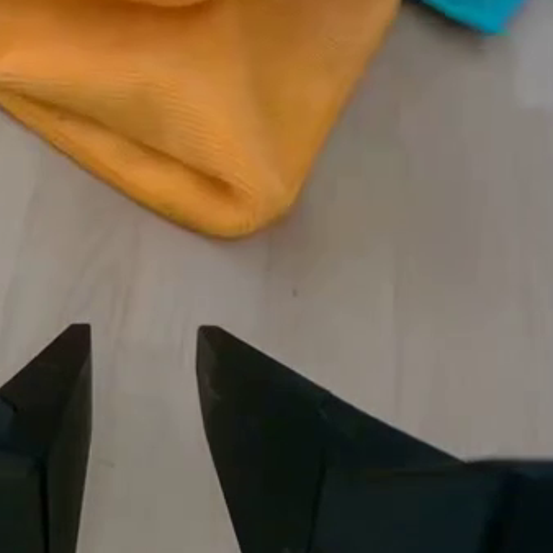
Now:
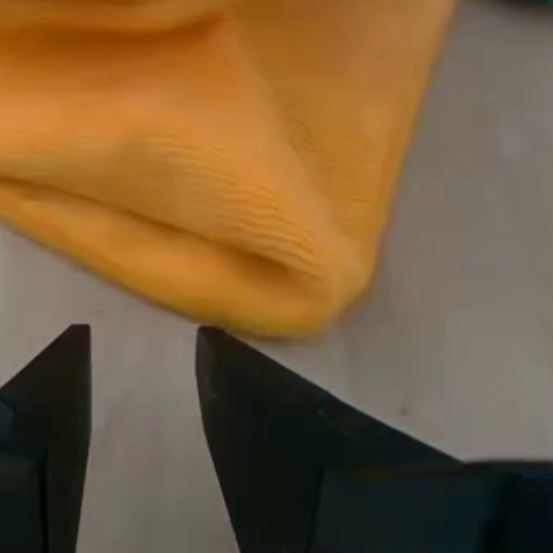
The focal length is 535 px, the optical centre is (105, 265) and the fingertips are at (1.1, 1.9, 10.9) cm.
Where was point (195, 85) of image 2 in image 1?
[191, 52]
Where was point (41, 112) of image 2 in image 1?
[75, 55]
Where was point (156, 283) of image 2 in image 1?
[142, 190]
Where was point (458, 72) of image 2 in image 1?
[386, 68]
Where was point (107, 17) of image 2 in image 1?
out of view
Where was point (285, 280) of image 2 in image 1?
[232, 197]
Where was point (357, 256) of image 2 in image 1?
[286, 188]
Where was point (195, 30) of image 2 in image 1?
[198, 8]
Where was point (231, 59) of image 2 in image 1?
[221, 34]
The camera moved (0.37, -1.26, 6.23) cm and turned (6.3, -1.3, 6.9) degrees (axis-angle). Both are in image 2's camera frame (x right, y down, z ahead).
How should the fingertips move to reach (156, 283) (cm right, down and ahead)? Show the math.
In image 1: (142, 190)
Lens distortion: small
Without the rotation = (142, 190) rotated by (-6.3, 1.3, -6.9) degrees = (148, 245)
Shift in y = 245 − 283 = -38 px
Pixels from centre = 245 − 265 = -20 px
Depth = (focal length × move down − pixels from centre × move ahead) / shift = (535 × (-1.26) − (-20) × 6.23) / (-38) = (-674.1 − (-124.6)) / (-38) = -549.5 / (-38) = 14.5 cm
Right of the camera = (x − centre x) × depth / focal length = (156 − 105) × 14.5 / 535 = 1.4 cm
Down from the camera = (y − centre y) × depth / focal length = (283 − 265) × 14.5 / 535 = 0.5 cm
From the fingertips = (right, down, depth) − fingertips = (1.4, 0.5, 14.5) − (1.1, 1.9, 10.9) = (0.3, -1.4, 3.6) cm
If I closed now, would that point be between the fingertips? no
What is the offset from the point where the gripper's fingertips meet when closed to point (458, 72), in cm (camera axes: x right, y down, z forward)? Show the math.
In image 1: (386, 68)
Lens distortion: small
Without the rotation = (386, 68) rotated by (-6.3, 1.3, -6.9) degrees = (369, 99)
Shift in x = 369 − 458 = -89 px
Pixels from centre = 369 − 105 = 264 px
Depth = (focal length × move right − pixels from centre × move ahead) / shift = (535 × 0.37 − 264 × 6.23) / (-89) = (197.95 − 1644.72) / (-89) = -1446.77 / (-89) = 16.3 cm
Right of the camera ≈ 11.0 cm
Down from the camera ≈ -5.9 cm
From the fingertips = (right, down, depth) − fingertips = (11.0, -5.9, 16.3) − (1.1, 1.9, 10.9) = (9.9, -7.8, 5.4) cm
If I closed now, would that point be between the fingertips? no
